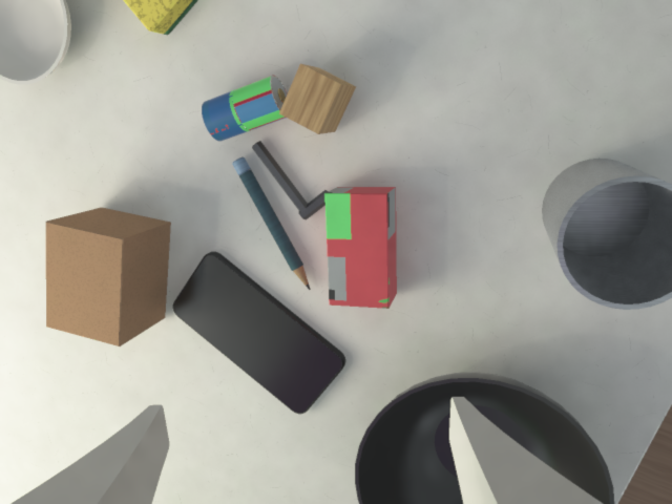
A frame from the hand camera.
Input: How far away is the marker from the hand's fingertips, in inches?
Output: About 13.3 inches
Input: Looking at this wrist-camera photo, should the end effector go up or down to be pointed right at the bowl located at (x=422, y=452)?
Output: Down
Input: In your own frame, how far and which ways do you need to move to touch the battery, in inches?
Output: Left 2.4 inches / up 1.1 inches / forward 12.7 inches
